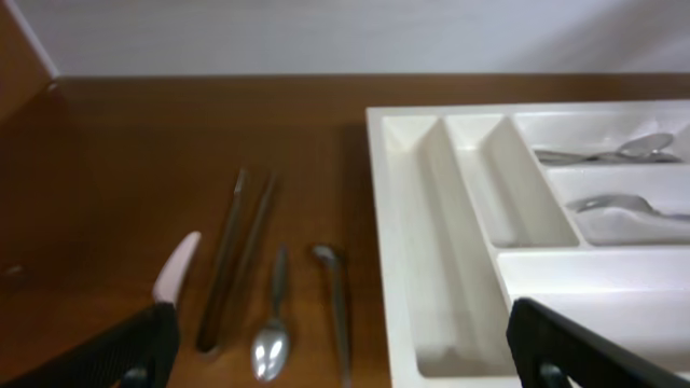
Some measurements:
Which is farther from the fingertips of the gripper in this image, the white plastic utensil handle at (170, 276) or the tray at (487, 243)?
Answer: white plastic utensil handle
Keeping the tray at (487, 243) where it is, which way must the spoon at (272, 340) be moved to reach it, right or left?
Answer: right
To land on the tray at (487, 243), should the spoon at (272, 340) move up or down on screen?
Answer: up
